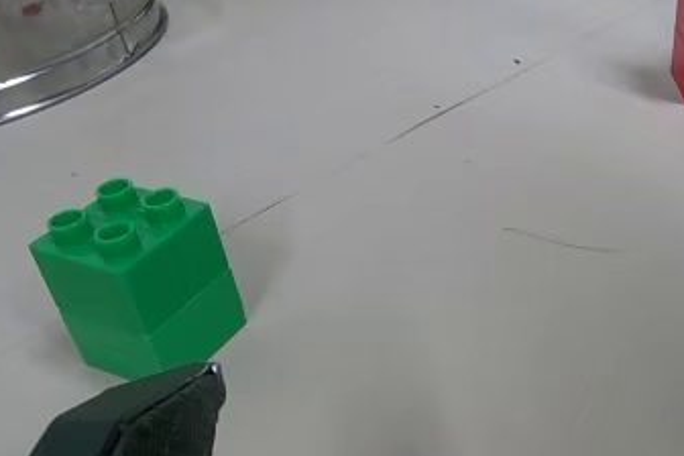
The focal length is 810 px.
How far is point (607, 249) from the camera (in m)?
0.23
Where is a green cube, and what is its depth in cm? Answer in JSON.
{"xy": [133, 265], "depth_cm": 17.7}
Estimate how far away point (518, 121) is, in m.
0.30
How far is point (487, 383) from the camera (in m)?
0.19
